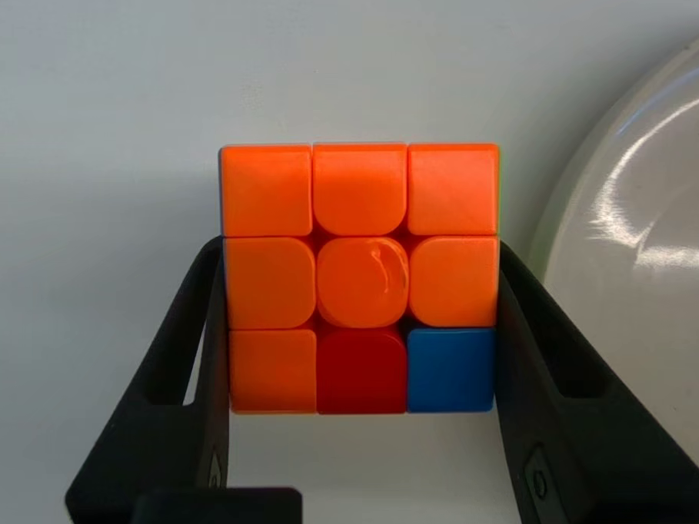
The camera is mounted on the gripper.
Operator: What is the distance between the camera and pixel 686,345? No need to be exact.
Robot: 18 cm.
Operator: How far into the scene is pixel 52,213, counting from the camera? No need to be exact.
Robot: 16 cm.
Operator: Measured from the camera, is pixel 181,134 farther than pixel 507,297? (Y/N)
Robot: Y.
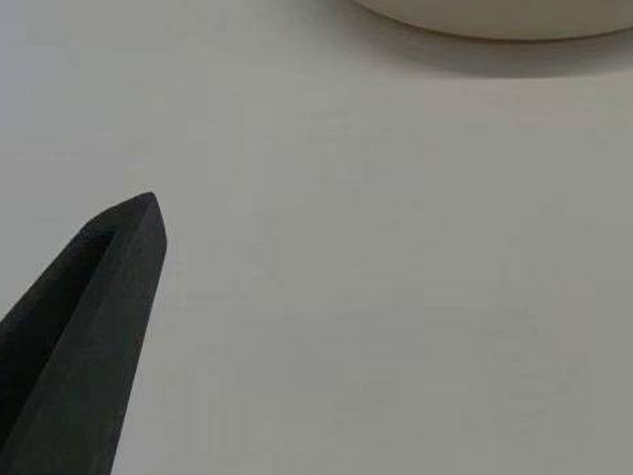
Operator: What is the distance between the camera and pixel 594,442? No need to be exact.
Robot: 20 cm.
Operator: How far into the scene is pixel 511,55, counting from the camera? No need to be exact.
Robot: 35 cm.
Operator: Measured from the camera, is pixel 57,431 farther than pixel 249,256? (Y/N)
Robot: N.
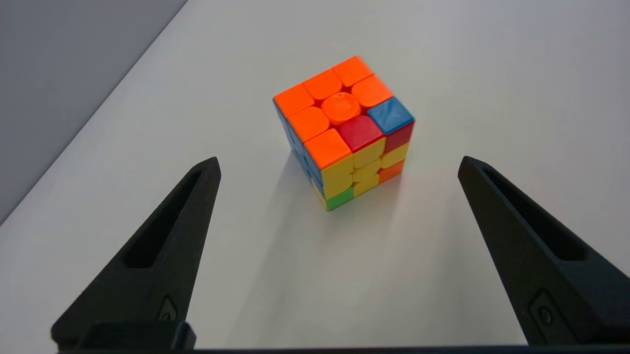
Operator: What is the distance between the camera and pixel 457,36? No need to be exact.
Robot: 26 cm.
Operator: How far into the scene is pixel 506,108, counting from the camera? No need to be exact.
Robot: 22 cm.
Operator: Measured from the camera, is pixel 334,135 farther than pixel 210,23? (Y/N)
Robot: N.
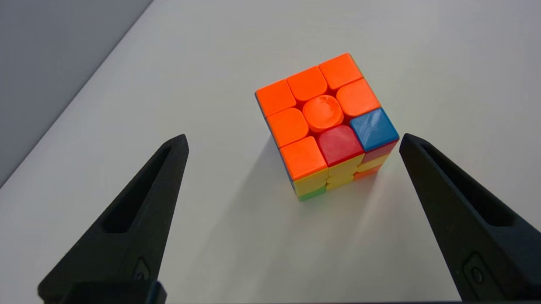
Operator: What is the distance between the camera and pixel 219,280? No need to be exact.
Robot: 18 cm.
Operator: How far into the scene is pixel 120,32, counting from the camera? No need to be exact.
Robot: 27 cm.
